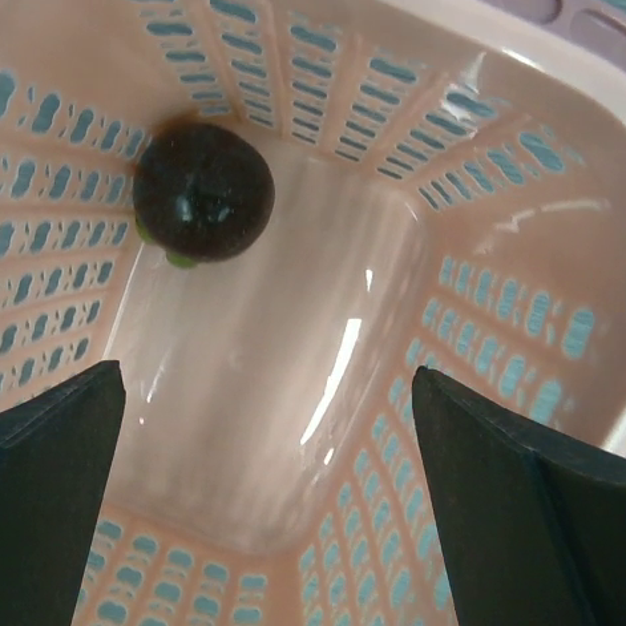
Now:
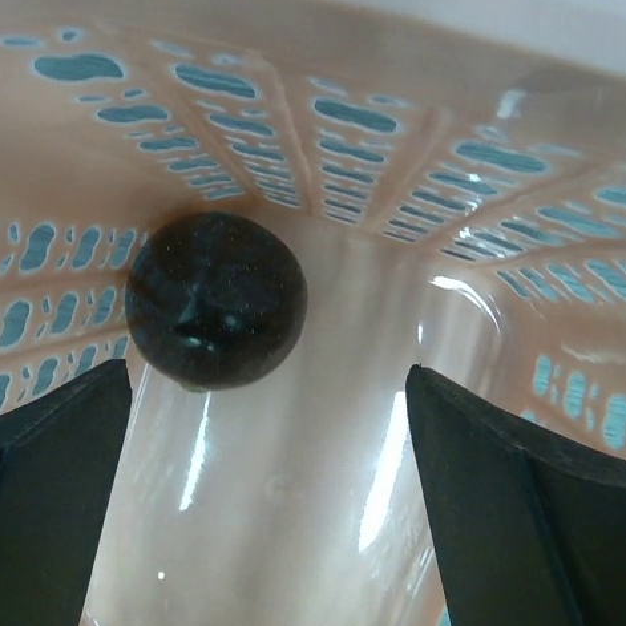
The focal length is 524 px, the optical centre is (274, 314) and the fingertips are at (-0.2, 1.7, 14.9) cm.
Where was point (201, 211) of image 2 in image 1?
[196, 122]
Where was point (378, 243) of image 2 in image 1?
[331, 163]
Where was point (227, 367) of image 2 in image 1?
[212, 239]
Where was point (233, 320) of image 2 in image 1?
[218, 201]
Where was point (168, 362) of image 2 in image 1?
[165, 232]
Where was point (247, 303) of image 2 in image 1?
[230, 188]
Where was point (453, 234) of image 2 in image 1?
[386, 151]
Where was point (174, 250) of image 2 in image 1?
[176, 145]
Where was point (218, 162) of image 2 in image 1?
[217, 78]
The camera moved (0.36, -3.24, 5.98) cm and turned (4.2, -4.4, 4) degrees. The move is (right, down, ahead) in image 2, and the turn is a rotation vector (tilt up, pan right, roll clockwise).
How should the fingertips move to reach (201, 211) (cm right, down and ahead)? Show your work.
Match in image 1: (196, 122)
Lens distortion: small
With the camera's turn undone = (196, 122) rotated by (-4.2, 4.4, -4) degrees = (227, 170)
Disparity in y = 170 − 211 = -41 px
Pixels from centre = 170 − 314 = -144 px
Depth = (focal length × move down − pixels from centre × move ahead) / disparity = (524 × (-3.24) − (-144) × 5.98) / (-41) = (-1697.76 − (-861.12)) / (-41) = -836.64 / (-41) = 20.4 cm
Right of the camera = (x − centre x) × depth / focal length = (201 − 274) × 20.4 / 524 = -2.8 cm
Down from the camera = (y − centre y) × depth / focal length = (211 − 314) × 20.4 / 524 = -4.0 cm
Offset = (right, down, depth) − fingertips = (-2.8, -4.0, 20.4) − (-0.2, 1.7, 14.9) = (-2.6, -5.7, 5.5) cm
Between the fingers? no
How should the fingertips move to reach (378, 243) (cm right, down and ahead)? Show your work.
Match in image 1: (331, 163)
Lens distortion: small
With the camera's turn undone = (331, 163) rotated by (-4.2, 4.4, -4) degrees = (361, 197)
Disparity in y = 197 − 243 = -46 px
Pixels from centre = 197 − 314 = -117 px
Depth = (focal length × move down − pixels from centre × move ahead) / disparity = (524 × (-3.24) − (-117) × 5.98) / (-46) = (-1697.76 − (-699.66)) / (-46) = -998.1 / (-46) = 21.7 cm
Right of the camera = (x − centre x) × depth / focal length = (378 − 274) × 21.7 / 524 = 4.3 cm
Down from the camera = (y − centre y) × depth / focal length = (243 − 314) × 21.7 / 524 = -2.9 cm
Offset = (right, down, depth) − fingertips = (4.3, -2.9, 21.7) − (-0.2, 1.7, 14.9) = (4.5, -4.6, 6.8) cm
Between the fingers? no
